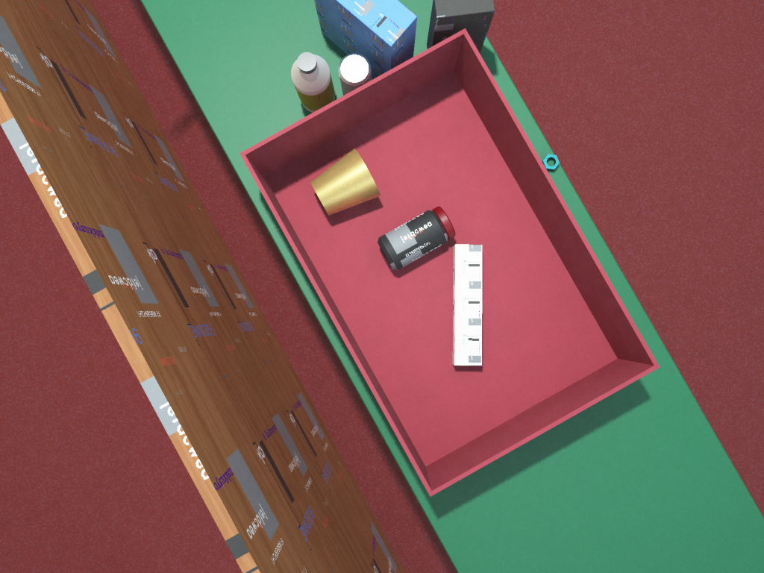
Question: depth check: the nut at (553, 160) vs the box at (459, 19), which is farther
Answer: The nut.

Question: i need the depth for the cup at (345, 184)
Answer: 1.15 metres.

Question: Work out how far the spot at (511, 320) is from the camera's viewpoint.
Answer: 1.22 metres.

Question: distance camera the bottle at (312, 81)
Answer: 1.11 metres.

